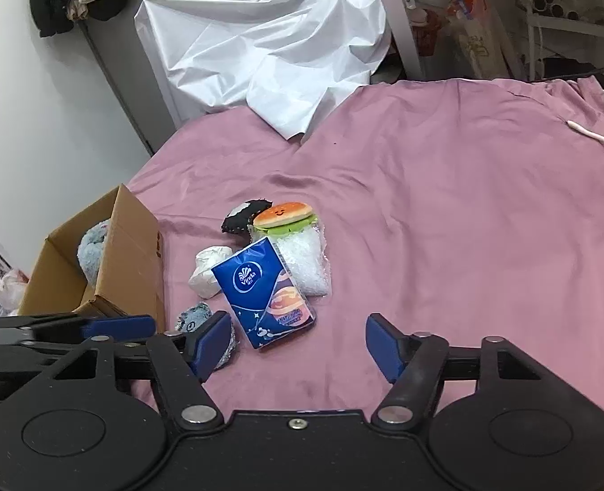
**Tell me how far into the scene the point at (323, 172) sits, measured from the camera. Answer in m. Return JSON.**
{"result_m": 0.393}

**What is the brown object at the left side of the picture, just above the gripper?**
It is an open cardboard box.

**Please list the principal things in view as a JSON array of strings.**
["robotic gripper", "pink cloth", "cardboard box", "blue packet", "toy burger", "clear plastic bag", "crumpled white item", "black and white item", "grey-blue fuzzy items", "white sheet"]

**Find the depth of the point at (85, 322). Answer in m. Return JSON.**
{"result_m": 0.194}

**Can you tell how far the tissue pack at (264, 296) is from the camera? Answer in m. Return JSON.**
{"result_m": 0.239}

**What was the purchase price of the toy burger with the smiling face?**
The purchase price of the toy burger cannot be determined from the photo.

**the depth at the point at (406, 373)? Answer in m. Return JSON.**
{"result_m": 0.073}

